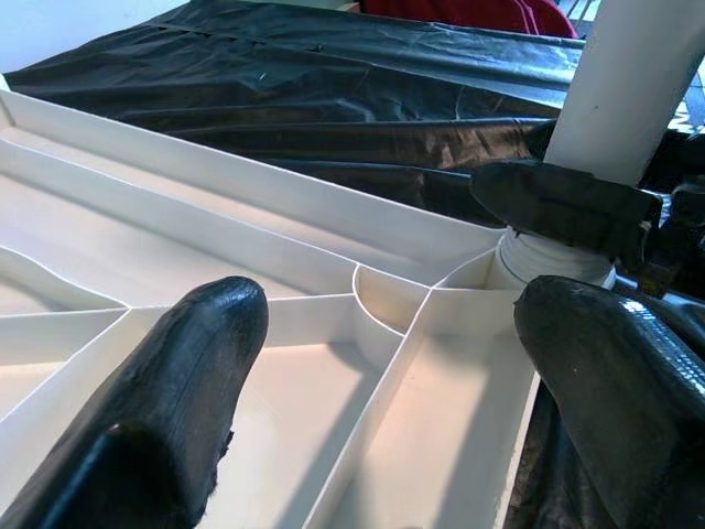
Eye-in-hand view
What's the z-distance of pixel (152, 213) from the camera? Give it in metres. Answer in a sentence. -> The distance between the lens and pixel (152, 213) is 0.245 metres.
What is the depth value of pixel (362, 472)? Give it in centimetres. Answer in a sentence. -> From the viewpoint of this photo, pixel (362, 472) is 14.5 centimetres away.
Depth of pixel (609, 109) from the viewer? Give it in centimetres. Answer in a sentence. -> Along the camera's viewing axis, pixel (609, 109) is 12.9 centimetres out.
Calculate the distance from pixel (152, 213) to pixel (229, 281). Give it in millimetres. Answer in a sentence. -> distance from pixel (152, 213) to pixel (229, 281) is roughly 177 millimetres
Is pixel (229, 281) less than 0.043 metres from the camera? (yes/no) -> No.
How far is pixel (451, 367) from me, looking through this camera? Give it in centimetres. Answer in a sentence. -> Seen from the camera, pixel (451, 367) lies at a depth of 17.4 centimetres.
